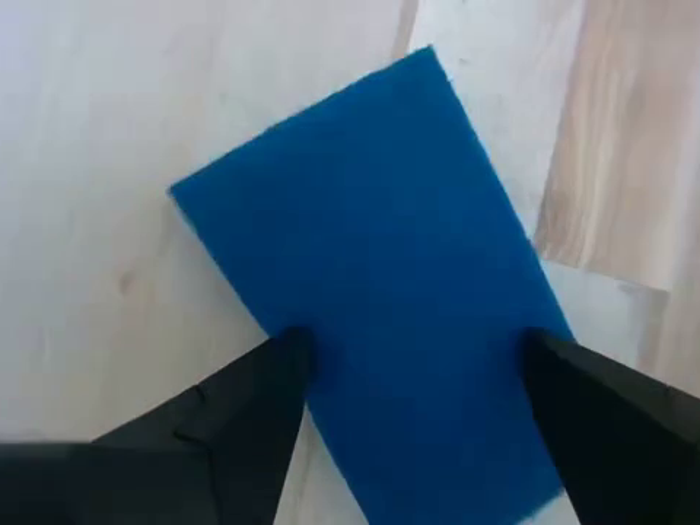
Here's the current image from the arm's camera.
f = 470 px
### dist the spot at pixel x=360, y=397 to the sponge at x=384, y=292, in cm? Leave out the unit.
2.3

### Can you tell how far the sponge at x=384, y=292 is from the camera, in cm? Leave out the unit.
9.7

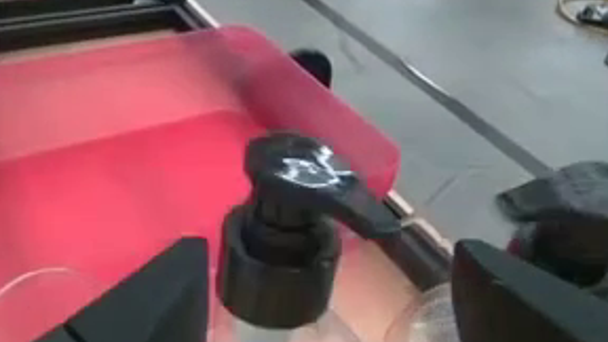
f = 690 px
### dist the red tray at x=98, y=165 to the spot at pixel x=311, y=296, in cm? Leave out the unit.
30.3

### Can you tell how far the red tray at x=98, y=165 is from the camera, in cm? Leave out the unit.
45.8

